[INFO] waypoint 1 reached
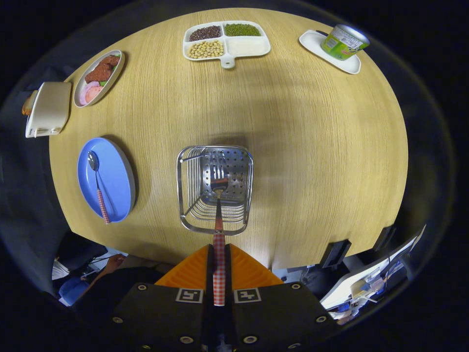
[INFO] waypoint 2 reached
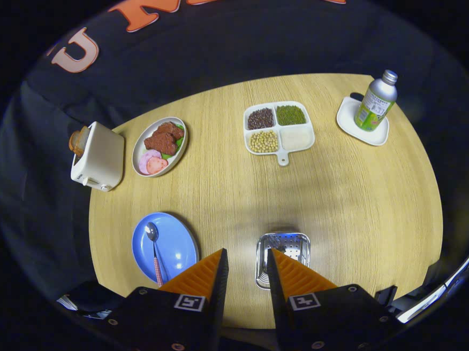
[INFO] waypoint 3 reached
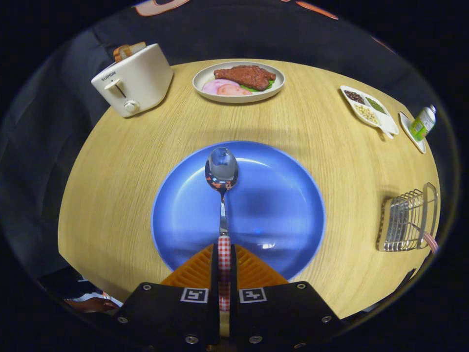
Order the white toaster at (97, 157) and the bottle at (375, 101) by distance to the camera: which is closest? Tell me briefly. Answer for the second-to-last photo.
The bottle is nearer the lens.
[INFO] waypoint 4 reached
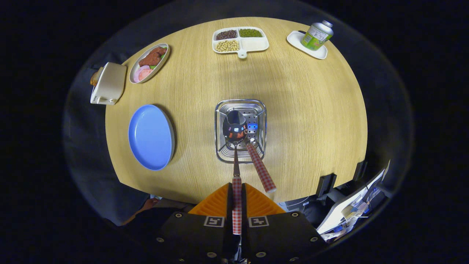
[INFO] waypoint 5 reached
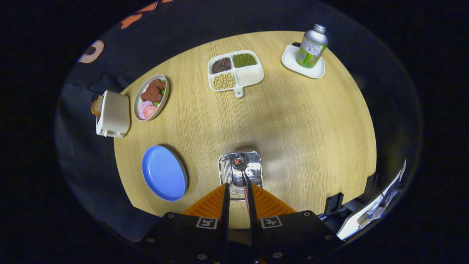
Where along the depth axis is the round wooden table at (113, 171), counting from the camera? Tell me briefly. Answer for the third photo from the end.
The camera is 9.2 inches from the round wooden table at (113, 171).
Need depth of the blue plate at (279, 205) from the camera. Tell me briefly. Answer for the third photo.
7.1 inches, roughly.
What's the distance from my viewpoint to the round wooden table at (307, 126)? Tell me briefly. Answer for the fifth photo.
10.5 inches.
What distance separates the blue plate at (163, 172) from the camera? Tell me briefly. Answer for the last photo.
13.2 inches.
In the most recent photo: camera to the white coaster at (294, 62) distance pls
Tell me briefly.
About 11.4 inches from the camera.
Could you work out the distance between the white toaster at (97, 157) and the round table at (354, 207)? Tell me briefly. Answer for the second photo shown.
roughly 25.9 inches
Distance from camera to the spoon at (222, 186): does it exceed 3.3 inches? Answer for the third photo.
Yes.
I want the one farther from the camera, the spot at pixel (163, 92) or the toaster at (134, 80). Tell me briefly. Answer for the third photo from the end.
The spot at pixel (163, 92) is further away.
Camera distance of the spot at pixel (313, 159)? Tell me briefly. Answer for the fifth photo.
About 10.0 inches from the camera.
